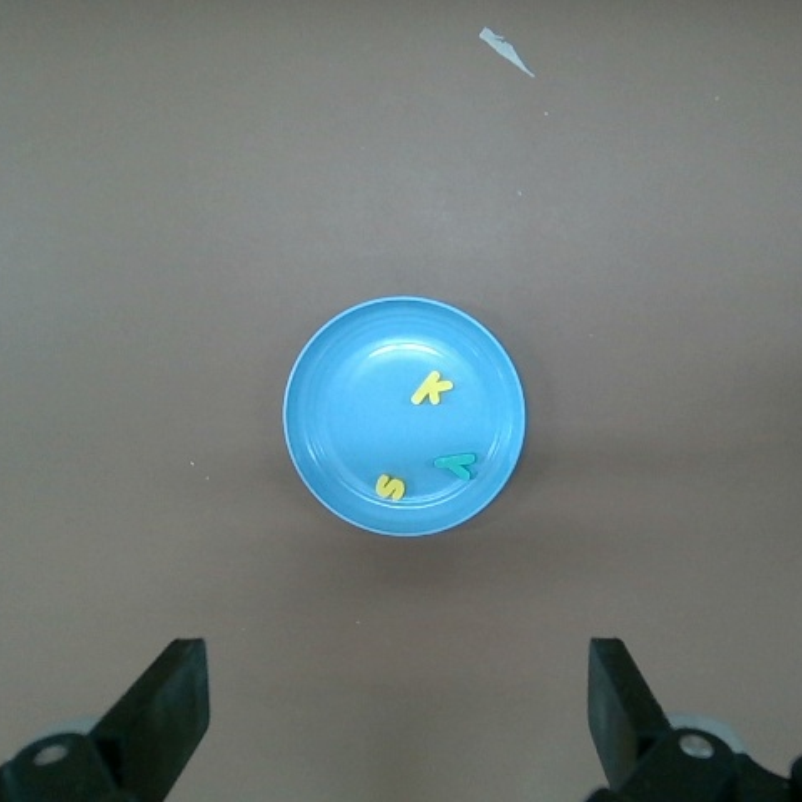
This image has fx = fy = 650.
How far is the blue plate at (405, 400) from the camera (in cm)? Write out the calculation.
Real span: about 19.6 cm
Edge pixels: (284, 416), (525, 416)
Span in the image = 525 - 284 = 241 px
Distance = focal length * real span / span in the image = 650 * 19.6 / 241 = 52.9 cm
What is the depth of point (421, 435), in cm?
54.7
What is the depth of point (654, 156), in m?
0.52
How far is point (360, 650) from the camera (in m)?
0.58
